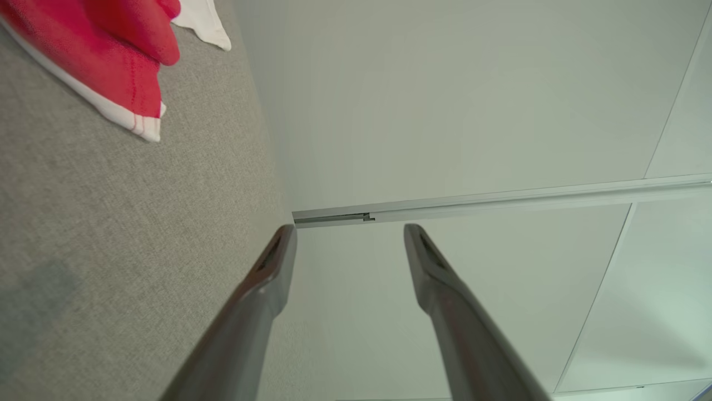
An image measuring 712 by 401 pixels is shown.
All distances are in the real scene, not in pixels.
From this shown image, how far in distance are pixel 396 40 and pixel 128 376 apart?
554 millimetres

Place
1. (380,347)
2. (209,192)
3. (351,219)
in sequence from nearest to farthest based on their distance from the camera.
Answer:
(209,192) → (351,219) → (380,347)

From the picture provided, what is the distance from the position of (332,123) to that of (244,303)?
54.0cm

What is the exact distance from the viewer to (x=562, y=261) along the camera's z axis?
65.6 centimetres

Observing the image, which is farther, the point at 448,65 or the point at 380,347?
the point at 380,347

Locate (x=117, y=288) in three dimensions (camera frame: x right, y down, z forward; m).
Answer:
(-0.119, 0.047, 0.136)

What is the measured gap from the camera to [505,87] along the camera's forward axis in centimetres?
49.2

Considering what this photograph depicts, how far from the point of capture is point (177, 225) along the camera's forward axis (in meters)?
0.181

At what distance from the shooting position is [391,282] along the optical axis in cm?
77.1

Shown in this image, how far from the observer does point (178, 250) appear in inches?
7.07

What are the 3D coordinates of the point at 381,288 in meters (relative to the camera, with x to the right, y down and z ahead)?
(0.082, 0.268, 0.785)

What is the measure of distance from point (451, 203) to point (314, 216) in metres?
0.339

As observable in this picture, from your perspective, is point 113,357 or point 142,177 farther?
point 142,177

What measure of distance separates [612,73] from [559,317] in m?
0.641

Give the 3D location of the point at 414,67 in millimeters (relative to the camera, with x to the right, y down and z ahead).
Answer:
(115, -237, 512)

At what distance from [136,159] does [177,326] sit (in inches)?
4.16

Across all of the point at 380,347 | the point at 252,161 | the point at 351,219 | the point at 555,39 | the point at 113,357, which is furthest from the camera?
the point at 380,347

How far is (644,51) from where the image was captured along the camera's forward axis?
419 millimetres

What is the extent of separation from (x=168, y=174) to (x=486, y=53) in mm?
523

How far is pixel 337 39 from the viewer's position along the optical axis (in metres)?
0.509

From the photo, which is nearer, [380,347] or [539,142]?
[539,142]

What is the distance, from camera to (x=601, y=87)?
46.1 centimetres

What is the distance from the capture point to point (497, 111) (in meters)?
0.516
